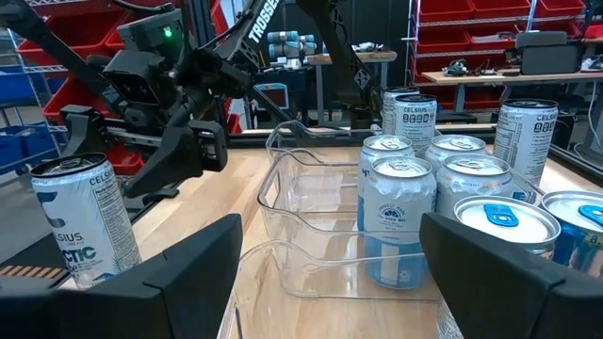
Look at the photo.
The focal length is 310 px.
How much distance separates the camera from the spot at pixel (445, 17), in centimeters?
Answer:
~332.9 cm
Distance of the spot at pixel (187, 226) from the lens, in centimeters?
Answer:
~44.9 cm
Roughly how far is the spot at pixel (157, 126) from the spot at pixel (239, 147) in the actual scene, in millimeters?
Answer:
~477 mm
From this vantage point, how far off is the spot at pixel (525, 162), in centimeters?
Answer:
~35.7 cm
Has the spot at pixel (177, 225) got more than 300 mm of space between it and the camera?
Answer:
yep
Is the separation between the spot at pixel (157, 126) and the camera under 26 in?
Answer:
yep
